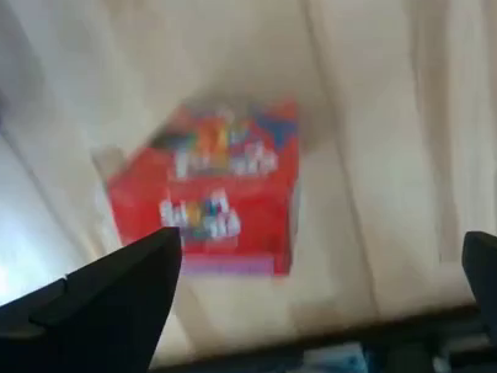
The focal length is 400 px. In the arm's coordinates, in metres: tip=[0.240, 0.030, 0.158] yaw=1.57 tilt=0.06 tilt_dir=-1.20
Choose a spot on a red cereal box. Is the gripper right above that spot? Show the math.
Red cereal box: at (208, 188)
Where the gripper would land: (317, 118)
Gap right in the image ≈ -0.042 m
Gap up in the image ≈ -0.001 m
Image right, in the arm's axes = (cos(yaw), sin(yaw)) = (cos(1.57), sin(1.57)) = (0.001, 1.000)
Image up, in the arm's axes = (-sin(yaw), cos(yaw)) = (-1.000, 0.001)
Move = gap right × image right + gap up × image up = -0.042 × (0.001, 1.000) + (-0.001) × (-1.000, 0.001) = (0.001, -0.042) m
Target = tip + move = (0.240, 0.030) + (0.001, -0.042) = (0.241, -0.012) m
Distance to move = √(0.001² + (-0.042)²) = 0.042 m
Lined up (within 0.02 m)? 0.042 ≥ 0.02, so no
